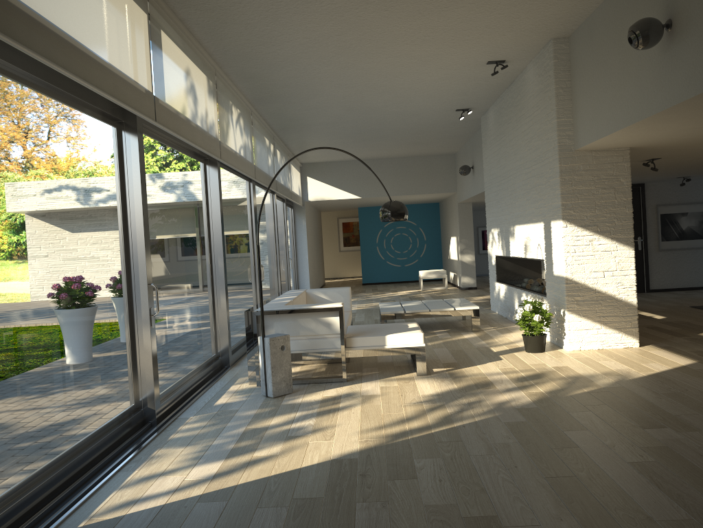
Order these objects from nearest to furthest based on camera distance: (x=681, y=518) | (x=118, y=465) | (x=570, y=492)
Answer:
1. (x=681, y=518)
2. (x=570, y=492)
3. (x=118, y=465)

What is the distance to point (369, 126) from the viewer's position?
9799mm

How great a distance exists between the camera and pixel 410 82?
285 inches

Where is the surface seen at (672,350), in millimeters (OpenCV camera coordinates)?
(3018, 884, 5724)

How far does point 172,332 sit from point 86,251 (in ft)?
4.46

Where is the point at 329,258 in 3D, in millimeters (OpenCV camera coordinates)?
(-747, 93, 21034)

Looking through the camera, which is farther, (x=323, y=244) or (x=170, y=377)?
(x=323, y=244)

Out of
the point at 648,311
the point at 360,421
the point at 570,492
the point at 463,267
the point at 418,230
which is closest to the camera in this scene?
the point at 570,492

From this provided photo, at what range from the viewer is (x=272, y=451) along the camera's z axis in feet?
11.6

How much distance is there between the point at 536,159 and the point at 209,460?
15.9 feet

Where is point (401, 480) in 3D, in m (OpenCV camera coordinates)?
(0.25, 1.10, 2.98)

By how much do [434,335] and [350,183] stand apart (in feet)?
22.6

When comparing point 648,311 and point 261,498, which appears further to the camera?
point 648,311

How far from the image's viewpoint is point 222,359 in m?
6.11

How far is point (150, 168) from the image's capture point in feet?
14.9

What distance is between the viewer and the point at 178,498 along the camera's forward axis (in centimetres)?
292

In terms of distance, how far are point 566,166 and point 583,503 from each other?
401cm

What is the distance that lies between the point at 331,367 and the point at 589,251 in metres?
2.75

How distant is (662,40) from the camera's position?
4.10 metres

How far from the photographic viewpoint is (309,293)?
7.26 m

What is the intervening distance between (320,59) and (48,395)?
14.0 feet

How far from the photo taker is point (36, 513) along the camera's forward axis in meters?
2.81

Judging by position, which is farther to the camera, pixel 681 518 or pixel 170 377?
pixel 170 377
